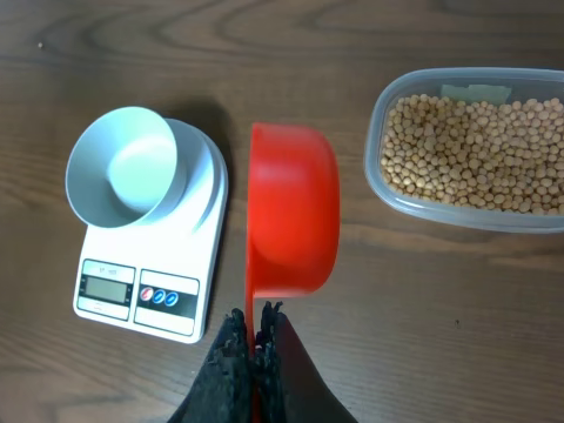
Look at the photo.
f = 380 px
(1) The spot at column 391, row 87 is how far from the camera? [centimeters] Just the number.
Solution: 31.0
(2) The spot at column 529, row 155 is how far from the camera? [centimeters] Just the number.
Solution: 30.5
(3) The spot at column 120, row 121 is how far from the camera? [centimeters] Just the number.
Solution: 36.0
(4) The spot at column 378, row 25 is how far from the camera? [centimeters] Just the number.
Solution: 41.0
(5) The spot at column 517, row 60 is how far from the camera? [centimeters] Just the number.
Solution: 37.2
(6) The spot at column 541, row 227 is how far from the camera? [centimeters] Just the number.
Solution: 27.2
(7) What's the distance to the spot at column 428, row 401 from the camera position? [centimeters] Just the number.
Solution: 32.0
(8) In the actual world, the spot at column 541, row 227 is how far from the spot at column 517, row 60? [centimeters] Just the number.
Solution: 18.6
